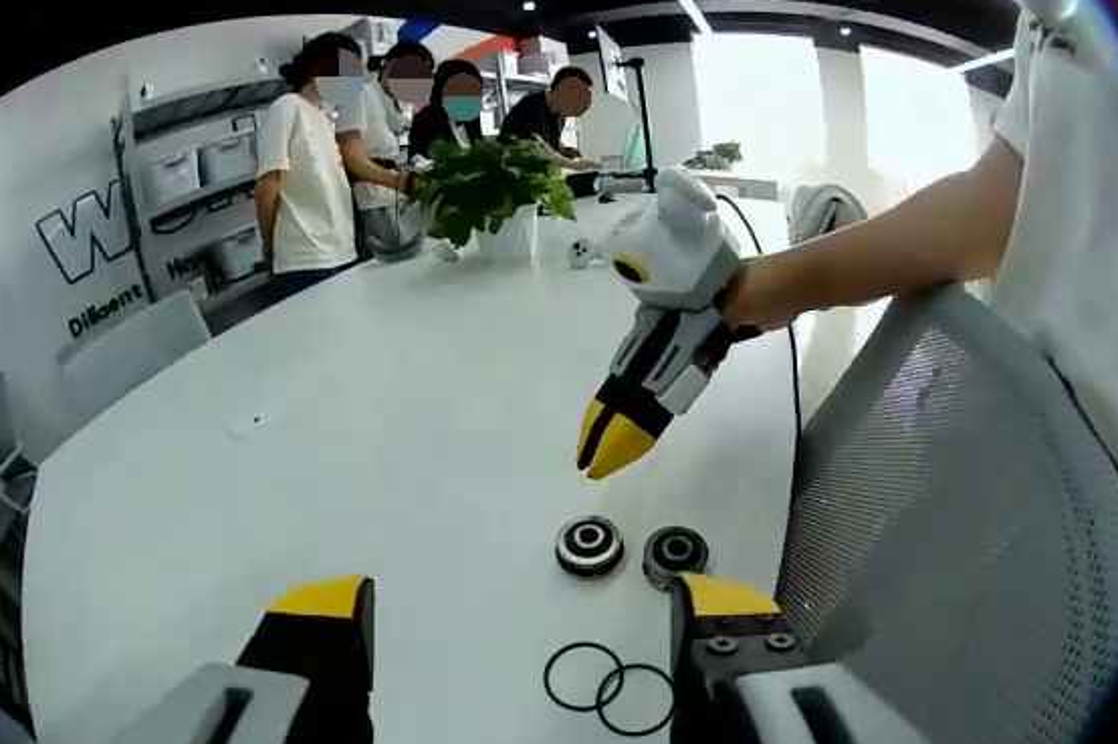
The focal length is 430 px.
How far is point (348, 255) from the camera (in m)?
1.302
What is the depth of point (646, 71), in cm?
438.0
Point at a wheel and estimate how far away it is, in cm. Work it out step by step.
Position in the image: (590, 545)
Edge pixels: (555, 547), (624, 547)
Apparent size = 624 - 555 = 69 px
Physical size ≈ 4.4 cm
Distance = focal length × physical size / apparent size = 430 × 4.4 / 69 = 27.4 cm
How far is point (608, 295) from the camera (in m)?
0.678
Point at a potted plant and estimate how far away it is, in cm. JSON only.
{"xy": [483, 180], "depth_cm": 79.7}
